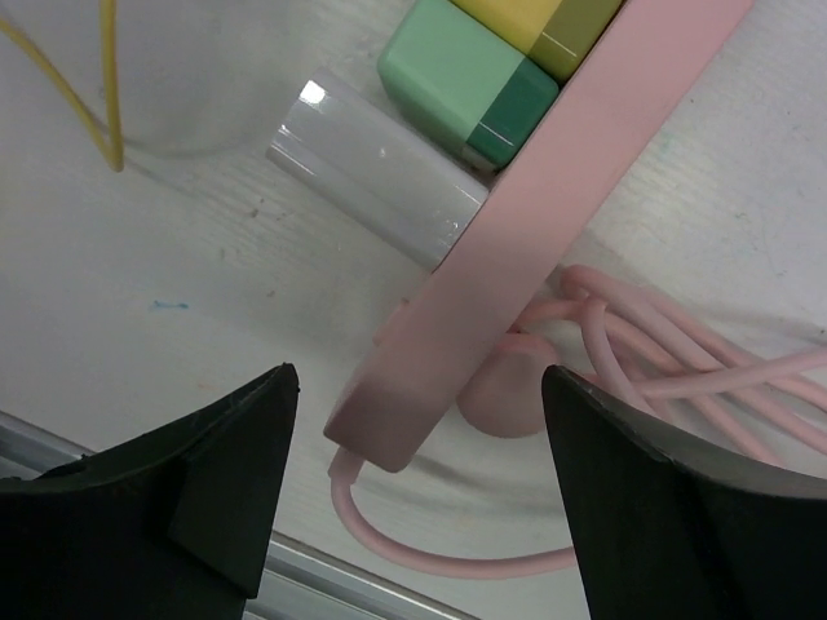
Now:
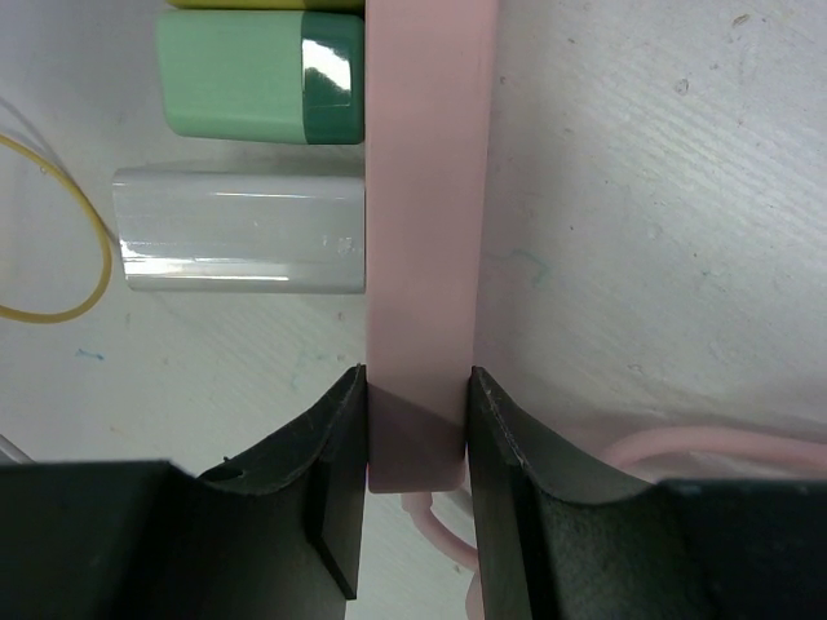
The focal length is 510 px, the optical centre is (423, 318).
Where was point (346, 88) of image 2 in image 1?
moved
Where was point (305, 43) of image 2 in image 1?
moved
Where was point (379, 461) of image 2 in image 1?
on the gripper
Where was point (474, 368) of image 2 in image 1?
on the gripper
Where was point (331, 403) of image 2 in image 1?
on the gripper
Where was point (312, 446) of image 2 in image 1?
on the gripper
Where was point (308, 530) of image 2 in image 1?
on the gripper
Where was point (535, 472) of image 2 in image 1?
on the gripper
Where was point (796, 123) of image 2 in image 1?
out of view
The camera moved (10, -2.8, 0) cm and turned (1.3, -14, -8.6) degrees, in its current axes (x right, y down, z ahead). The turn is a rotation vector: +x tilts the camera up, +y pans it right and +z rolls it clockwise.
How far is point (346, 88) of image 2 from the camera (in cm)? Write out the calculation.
In image 1: it moved, so can't triangulate
Depth ≈ 10.5 cm
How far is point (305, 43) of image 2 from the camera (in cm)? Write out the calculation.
In image 1: it moved, so can't triangulate
Depth ≈ 10.2 cm
